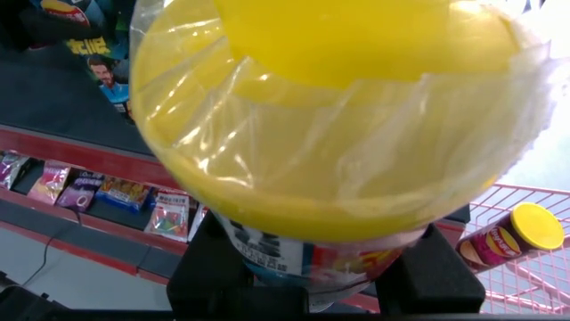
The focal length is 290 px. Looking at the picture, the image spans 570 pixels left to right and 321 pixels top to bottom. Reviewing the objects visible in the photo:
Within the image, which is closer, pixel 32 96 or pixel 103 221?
pixel 32 96

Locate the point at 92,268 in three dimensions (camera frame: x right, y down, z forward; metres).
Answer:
(-0.783, 0.436, 1.194)

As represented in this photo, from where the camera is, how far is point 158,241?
78.7 cm

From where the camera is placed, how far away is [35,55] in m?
0.603

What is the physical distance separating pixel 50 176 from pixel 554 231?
1.210m

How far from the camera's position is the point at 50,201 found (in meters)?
0.865

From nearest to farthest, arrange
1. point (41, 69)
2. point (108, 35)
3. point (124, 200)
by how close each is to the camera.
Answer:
point (108, 35) → point (41, 69) → point (124, 200)

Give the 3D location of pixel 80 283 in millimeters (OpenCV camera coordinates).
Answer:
(-811, 486, 1167)

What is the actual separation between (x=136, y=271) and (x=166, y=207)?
0.539 meters

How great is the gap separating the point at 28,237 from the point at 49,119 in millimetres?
1169

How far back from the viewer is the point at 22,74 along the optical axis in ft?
1.846

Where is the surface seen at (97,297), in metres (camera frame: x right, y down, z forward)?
(-0.722, 0.525, 1.134)

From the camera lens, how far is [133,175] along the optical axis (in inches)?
16.13

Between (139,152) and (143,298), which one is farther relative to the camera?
(143,298)

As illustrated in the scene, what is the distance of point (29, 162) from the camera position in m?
0.958

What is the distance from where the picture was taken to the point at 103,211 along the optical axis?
838 mm

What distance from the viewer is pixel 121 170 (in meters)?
0.415

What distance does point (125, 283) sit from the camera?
1.151 meters

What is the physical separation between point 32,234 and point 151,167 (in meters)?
1.290

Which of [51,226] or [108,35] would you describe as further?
[51,226]

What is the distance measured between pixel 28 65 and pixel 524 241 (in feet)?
3.018

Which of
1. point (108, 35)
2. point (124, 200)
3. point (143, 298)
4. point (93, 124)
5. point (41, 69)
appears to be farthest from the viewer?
point (143, 298)

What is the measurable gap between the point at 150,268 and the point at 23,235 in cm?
65.1
